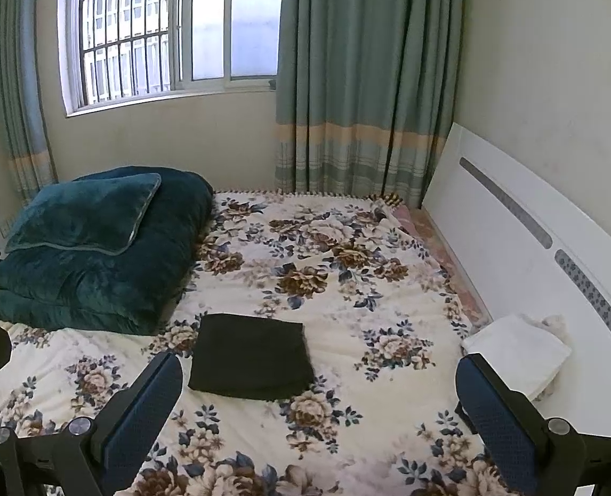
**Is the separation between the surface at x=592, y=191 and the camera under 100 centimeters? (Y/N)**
Y

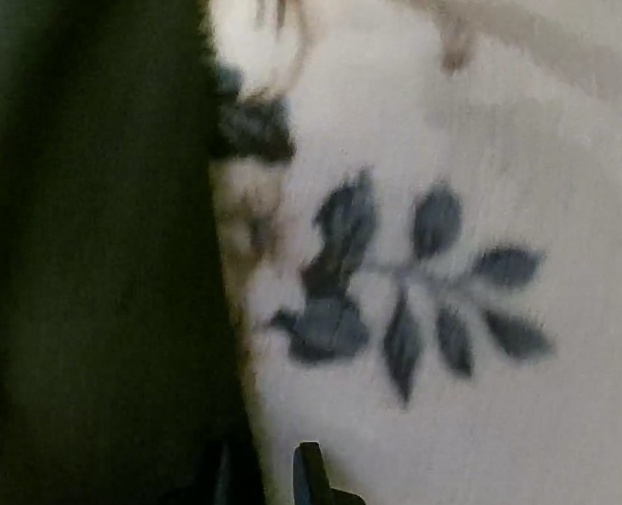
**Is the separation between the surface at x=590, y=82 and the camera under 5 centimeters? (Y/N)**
N

